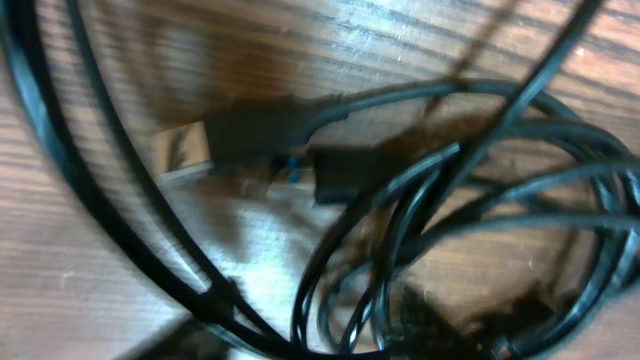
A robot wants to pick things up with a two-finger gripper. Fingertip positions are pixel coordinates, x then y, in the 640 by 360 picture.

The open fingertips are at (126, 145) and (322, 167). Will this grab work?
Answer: No

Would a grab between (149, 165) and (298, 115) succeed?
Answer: No

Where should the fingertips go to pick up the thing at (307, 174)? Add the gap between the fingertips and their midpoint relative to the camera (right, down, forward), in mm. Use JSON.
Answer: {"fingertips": [[184, 61], [265, 233]], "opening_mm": 52, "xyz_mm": [-25, -6, 89]}

